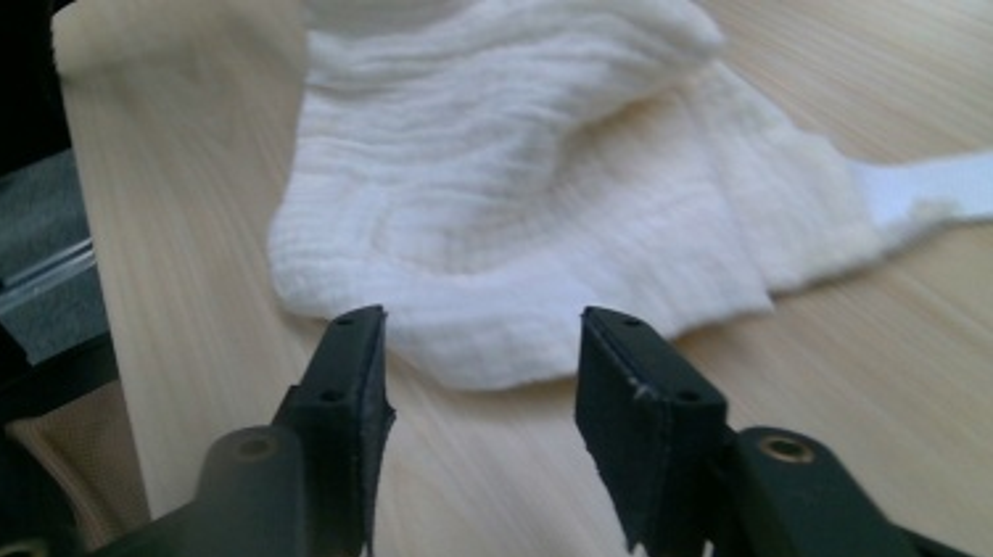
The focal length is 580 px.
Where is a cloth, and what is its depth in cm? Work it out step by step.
Location: (547, 170)
Edge pixels: (286, 195), (864, 195)
Size in pixels = 864 - 286 = 578 px
Actual size: about 21.0 cm
Distance = focal length * actual size / size in pixels = 580 * 21.0 / 578 = 21.1 cm
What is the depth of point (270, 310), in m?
0.20
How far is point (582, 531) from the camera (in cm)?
14.6
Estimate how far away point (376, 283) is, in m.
0.20
